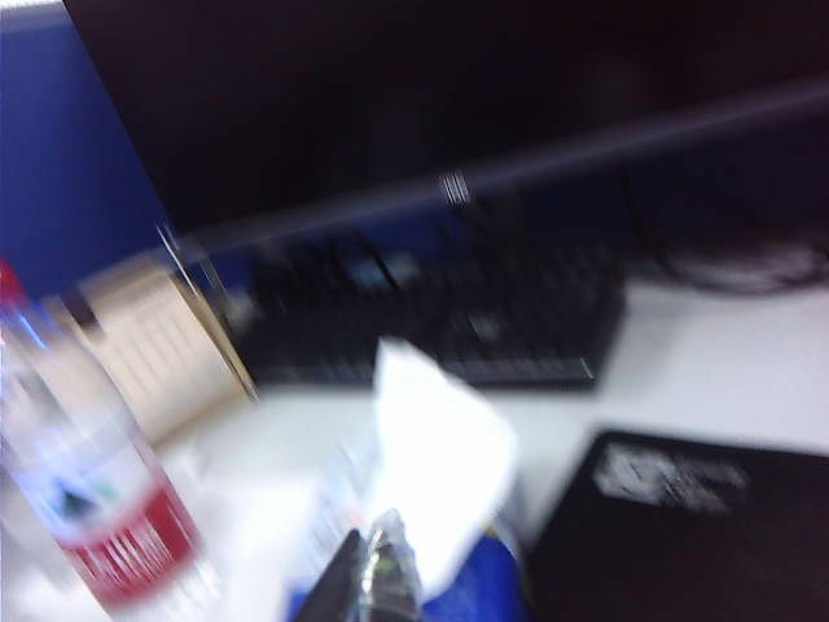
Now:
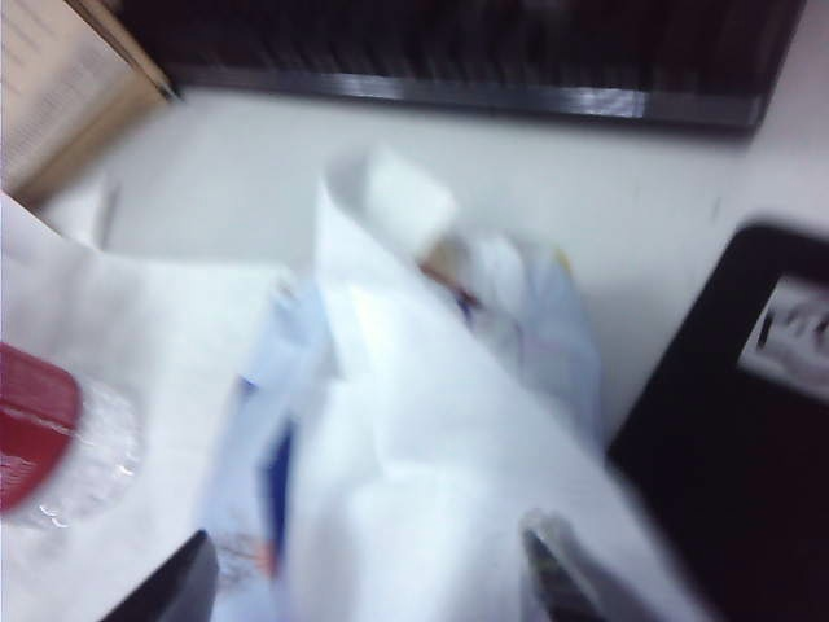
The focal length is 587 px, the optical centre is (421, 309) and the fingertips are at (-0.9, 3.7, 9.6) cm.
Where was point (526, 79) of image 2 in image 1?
[477, 367]
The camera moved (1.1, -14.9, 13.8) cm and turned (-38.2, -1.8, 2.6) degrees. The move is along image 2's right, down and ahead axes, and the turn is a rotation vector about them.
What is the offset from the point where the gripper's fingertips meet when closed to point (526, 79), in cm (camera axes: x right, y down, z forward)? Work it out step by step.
In image 1: (477, 367)
Lens distortion: small
With the camera's turn undone = (477, 367) rotated by (38.2, 1.8, -2.6) degrees = (501, -70)
Shift in y = -70 - 79 = -149 px
Pixels from centre = -70 - 309 = -379 px
Depth = (focal length · move down - pixels from centre · move ahead) / shift = (587 · (-14.9) - (-379) · 13.8) / (-149) = (-8746.3 - (-5230.2)) / (-149) = -3516.1 / (-149) = 23.6 cm
Right of the camera = (x - centre x) · depth / focal length = (526 - 421) · 23.6 / 587 = 4.2 cm
Down from the camera = (y - centre y) · depth / focal length = (79 - 309) · 23.6 / 587 = -9.2 cm
From the fingertips = (right, down, depth) - fingertips = (4.2, -9.2, 23.6) - (-0.9, 3.7, 9.6) = (5.1, -12.9, 14.0) cm
Is that point where the fingertips would close? no
